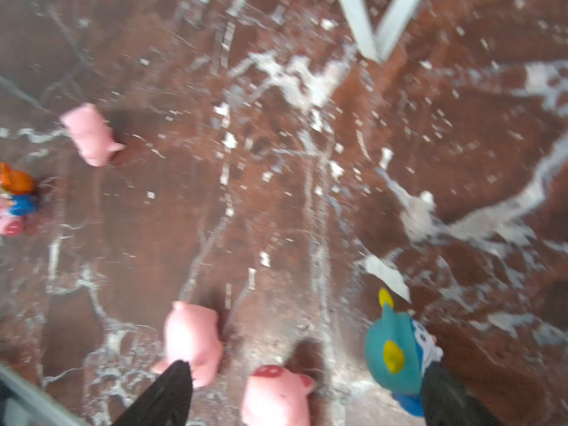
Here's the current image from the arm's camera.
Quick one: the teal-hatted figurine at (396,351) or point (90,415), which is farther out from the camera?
Point (90,415)
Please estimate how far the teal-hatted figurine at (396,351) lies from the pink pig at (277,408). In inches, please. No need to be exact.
Approx. 3 inches
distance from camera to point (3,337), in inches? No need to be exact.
Approx. 13 inches
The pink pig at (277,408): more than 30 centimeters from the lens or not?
No
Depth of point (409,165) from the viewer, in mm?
Approx. 147 millimeters
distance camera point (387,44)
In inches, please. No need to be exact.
Approx. 6 inches
